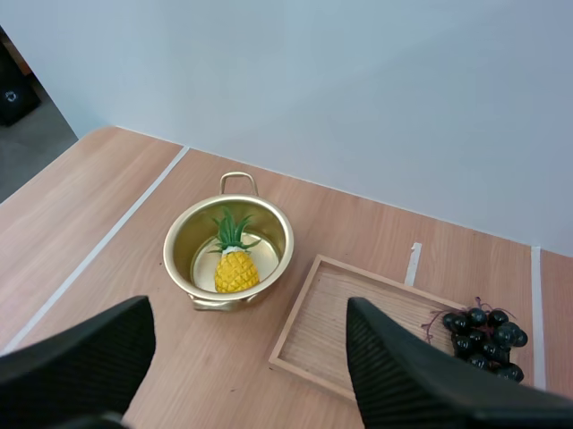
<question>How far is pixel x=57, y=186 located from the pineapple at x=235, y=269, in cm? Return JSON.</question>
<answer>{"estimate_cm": 40.8}</answer>
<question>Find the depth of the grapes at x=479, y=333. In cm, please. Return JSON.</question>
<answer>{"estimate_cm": 39.0}</answer>
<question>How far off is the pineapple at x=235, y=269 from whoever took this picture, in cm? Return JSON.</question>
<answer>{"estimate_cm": 43.4}</answer>
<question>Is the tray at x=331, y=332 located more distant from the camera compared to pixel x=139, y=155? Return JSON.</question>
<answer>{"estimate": false}</answer>
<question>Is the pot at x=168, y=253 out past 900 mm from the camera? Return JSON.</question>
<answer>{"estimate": false}</answer>
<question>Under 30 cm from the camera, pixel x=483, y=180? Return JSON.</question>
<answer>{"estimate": false}</answer>
